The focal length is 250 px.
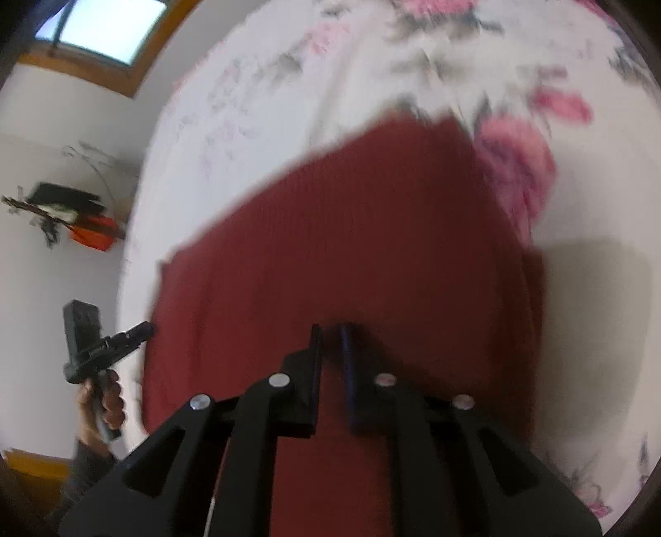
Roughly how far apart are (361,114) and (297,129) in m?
0.073

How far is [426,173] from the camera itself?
11.4 centimetres

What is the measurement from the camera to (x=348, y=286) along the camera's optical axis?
0.129 meters

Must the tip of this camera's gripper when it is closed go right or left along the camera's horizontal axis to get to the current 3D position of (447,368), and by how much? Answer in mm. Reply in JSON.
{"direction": "right", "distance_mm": 46}

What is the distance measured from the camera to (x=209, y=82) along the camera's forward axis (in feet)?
1.699

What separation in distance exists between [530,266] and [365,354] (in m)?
0.075

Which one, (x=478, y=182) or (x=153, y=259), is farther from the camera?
(x=153, y=259)

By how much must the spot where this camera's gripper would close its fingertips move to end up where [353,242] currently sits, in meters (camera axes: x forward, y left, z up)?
(0.006, -0.010, 0.052)

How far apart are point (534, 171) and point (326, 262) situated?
117 millimetres

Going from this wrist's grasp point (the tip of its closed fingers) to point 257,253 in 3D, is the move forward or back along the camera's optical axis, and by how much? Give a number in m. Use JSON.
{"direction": "forward", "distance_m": 0.055}

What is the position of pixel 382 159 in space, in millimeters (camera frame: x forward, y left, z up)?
(134, -29, 64)

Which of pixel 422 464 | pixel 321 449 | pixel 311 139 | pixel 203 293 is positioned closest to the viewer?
pixel 422 464

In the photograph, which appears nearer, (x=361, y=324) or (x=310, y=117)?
(x=361, y=324)

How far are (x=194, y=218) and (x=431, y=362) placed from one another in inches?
13.96

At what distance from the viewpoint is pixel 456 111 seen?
0.104m

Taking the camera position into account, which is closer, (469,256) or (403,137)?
(469,256)

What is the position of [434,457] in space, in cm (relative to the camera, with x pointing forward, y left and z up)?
(4.4, -2.4, -4.4)

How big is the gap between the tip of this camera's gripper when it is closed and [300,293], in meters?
0.036

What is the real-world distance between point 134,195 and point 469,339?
106.72 inches

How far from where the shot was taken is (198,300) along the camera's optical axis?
22.4 centimetres

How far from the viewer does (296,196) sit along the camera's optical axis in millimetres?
174

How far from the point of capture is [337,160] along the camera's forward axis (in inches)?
6.17

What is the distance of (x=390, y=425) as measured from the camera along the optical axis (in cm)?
6.2

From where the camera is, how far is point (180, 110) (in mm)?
632

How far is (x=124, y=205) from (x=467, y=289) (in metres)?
2.612

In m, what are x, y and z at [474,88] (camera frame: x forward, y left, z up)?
(0.096, -0.079, 0.102)

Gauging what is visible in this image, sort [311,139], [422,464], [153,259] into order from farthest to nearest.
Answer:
[153,259]
[311,139]
[422,464]
